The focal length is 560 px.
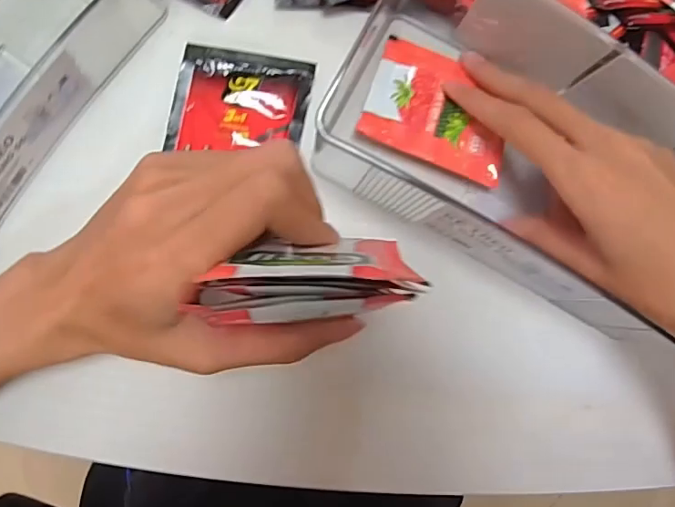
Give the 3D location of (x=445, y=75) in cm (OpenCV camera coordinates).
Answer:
(5.8, -9.5, 28.6)

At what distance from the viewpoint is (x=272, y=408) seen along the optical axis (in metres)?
0.266

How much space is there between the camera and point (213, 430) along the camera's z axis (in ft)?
0.847

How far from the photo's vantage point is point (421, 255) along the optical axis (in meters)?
0.281

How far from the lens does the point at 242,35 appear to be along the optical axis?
28.3 cm

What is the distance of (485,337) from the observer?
0.925 feet

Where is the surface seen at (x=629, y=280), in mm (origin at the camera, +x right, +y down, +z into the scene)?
(127, 10, 221)

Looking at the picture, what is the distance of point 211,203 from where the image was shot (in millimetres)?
179

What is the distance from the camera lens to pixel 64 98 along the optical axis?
240mm

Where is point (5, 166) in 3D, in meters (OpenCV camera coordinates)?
(-0.155, -0.043, 0.229)

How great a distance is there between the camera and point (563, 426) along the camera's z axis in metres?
0.285

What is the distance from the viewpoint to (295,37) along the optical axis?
11.31 inches
